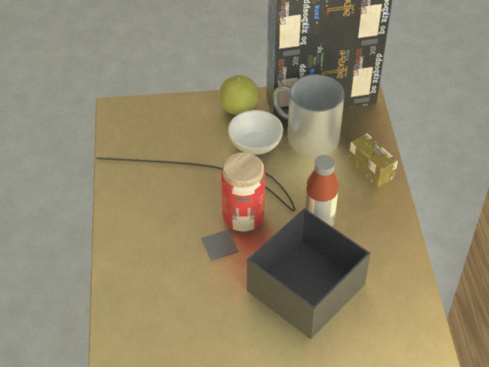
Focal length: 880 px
Which sits closer to the camera, the surface at (x=253, y=73) or the surface at (x=332, y=13), in this frame? Format: JSON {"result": "surface at (x=332, y=13)"}
Which sits closer to the camera, the bottle at pixel (x=322, y=189) or the bowl at pixel (x=255, y=131), in this frame? Format: JSON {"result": "bottle"}
Which sits closer to the camera, the surface at (x=192, y=69) or the box at pixel (x=372, y=160), in this frame? Format: JSON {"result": "box at pixel (x=372, y=160)"}
